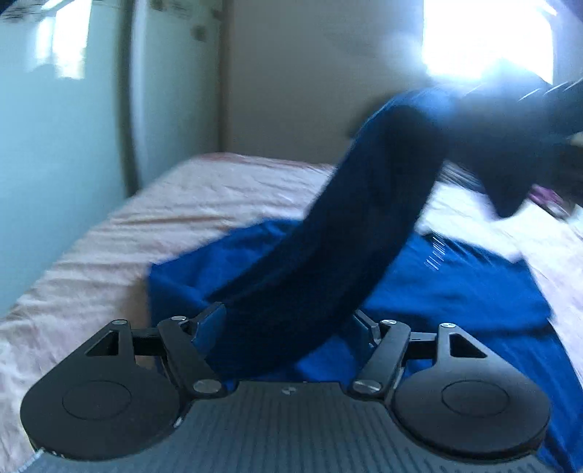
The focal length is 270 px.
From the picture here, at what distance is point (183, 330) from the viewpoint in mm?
96

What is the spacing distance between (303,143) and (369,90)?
0.486m

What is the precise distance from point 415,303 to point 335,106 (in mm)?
1355

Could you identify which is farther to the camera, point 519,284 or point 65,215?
point 65,215

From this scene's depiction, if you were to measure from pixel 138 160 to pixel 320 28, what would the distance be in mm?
1163

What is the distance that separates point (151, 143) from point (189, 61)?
0.461 meters

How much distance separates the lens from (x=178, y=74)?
0.898 meters

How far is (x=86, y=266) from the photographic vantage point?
26.4cm

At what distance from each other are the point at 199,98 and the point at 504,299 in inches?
53.89

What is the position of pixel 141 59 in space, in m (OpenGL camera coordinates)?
(-0.480, 0.613, -0.647)

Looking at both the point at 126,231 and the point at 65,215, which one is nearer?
the point at 126,231

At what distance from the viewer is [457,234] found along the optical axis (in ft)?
1.340

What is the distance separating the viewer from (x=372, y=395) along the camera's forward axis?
0.187 feet

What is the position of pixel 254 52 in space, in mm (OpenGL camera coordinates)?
(-177, 1060, -1219)

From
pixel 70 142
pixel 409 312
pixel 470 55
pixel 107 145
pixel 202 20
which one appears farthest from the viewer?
pixel 470 55

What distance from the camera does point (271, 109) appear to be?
138.6 cm

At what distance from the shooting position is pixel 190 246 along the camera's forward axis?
1.065 ft

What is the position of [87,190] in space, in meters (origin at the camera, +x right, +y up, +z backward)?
(-0.569, 0.154, -0.610)

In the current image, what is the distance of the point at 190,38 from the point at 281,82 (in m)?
0.571

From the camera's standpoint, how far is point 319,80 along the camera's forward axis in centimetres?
126.9

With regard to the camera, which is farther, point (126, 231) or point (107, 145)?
point (107, 145)

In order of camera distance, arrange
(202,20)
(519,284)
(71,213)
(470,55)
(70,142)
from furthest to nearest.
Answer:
(470,55), (202,20), (71,213), (70,142), (519,284)

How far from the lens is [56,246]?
52.0 cm
